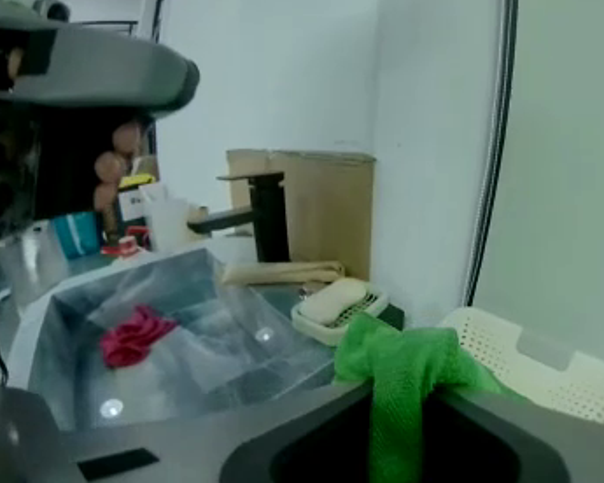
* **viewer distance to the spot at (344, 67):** 16.0 in
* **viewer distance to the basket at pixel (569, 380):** 7.0 in
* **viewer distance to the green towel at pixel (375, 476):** 3.2 in
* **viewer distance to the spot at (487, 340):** 10.6 in
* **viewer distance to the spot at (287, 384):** 9.8 in
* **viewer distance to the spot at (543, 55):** 9.9 in
